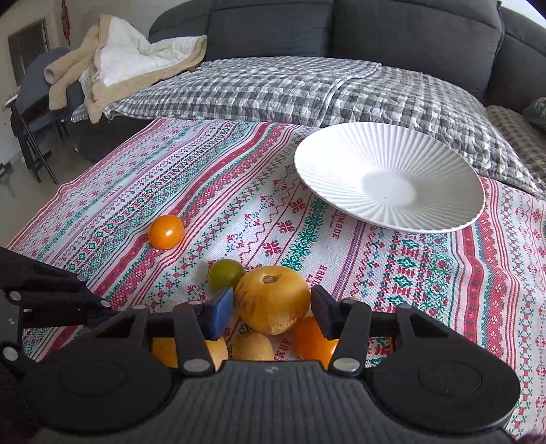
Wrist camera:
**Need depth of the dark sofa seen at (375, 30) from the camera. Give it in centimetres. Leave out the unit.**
56.3

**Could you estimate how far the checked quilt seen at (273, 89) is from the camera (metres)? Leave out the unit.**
0.393

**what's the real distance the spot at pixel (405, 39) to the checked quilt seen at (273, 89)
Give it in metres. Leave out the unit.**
0.539

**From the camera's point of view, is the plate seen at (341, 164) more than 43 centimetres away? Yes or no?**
no

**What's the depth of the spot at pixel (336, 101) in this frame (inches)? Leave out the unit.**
13.9

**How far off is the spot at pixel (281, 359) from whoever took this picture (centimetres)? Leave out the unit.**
15.0

